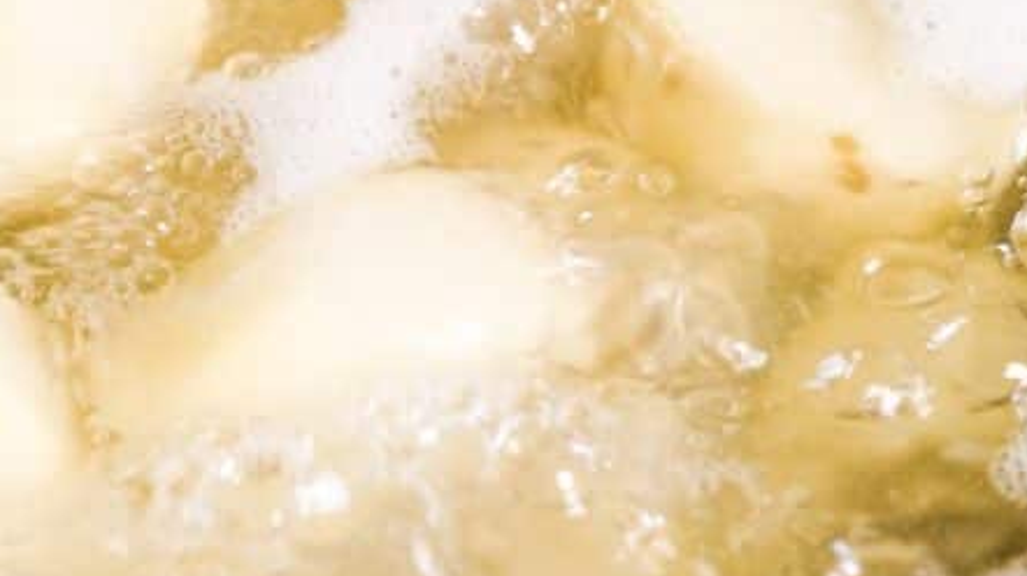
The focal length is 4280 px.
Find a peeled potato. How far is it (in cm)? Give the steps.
Location: (338, 305)
Endpoints: (87, 372), (551, 249)
Size in pixels = sqrt((551 - 87)^2 + (372 - 249)^2) = 480 px
Actual size: about 6.0 cm
Depth = focal length * actual size / size in pixels = 4280 * 6.0 / 480 = 53.5 cm
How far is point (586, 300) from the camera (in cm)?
53.8
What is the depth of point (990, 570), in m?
0.516
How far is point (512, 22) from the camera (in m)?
0.581
